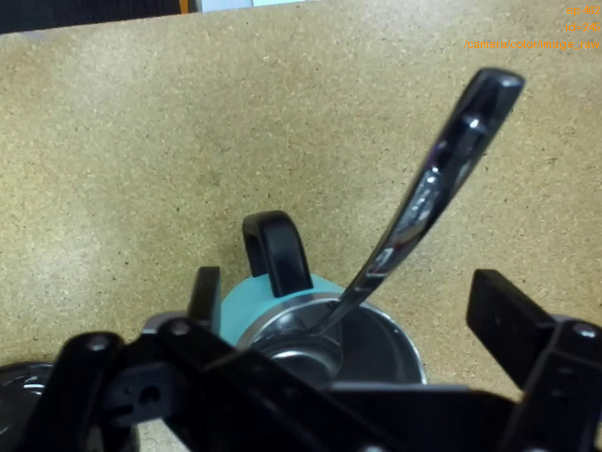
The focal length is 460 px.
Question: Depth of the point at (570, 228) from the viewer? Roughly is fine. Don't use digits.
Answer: thirty-five centimetres

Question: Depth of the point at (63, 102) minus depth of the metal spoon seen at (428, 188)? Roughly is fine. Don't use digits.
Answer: thirteen centimetres

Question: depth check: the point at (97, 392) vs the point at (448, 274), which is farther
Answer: the point at (448, 274)

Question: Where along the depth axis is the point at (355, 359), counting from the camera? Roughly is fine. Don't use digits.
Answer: twenty-two centimetres

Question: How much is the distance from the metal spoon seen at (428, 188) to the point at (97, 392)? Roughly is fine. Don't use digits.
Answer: ten centimetres

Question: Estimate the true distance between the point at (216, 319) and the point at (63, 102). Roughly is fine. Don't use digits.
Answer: twenty-one centimetres

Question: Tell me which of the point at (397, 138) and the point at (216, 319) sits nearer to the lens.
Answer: the point at (216, 319)

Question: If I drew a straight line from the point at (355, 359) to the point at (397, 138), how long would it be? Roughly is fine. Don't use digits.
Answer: sixteen centimetres

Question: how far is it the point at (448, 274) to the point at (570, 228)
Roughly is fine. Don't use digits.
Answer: ten centimetres

